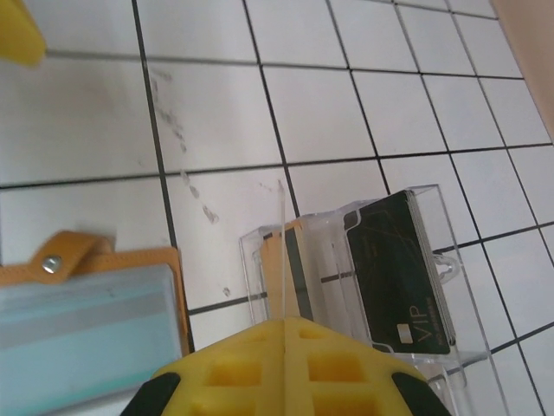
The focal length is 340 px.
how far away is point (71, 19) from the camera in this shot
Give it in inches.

Roughly 10.1 inches

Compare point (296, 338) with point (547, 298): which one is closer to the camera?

Point (296, 338)

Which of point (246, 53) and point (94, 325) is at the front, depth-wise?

Point (94, 325)

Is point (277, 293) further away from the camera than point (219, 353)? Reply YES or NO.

YES

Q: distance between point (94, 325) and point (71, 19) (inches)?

Roughly 8.9 inches

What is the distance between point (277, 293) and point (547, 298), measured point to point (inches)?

Roughly 12.4 inches

